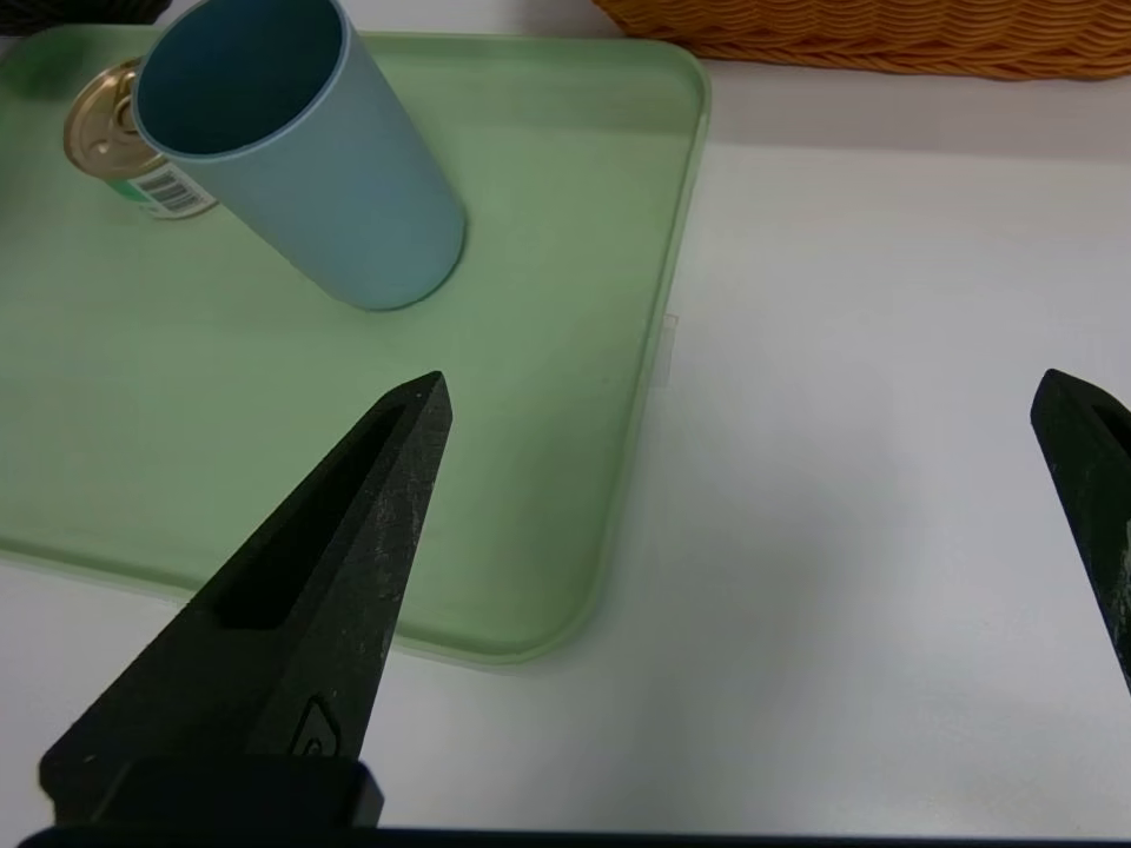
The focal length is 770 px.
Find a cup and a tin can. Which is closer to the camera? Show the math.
Cup: pixel (302, 177), depth ≈ 23.5 cm
Tin can: pixel (119, 143), depth ≈ 33.2 cm
Compare the depths: 23.5 < 33.2
Closer to the camera: cup
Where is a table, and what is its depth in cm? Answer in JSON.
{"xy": [913, 389], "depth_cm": 27.5}
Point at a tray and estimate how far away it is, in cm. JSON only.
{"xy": [549, 389], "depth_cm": 29.6}
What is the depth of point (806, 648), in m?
0.25
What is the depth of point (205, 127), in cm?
25.7
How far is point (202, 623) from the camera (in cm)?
7.2
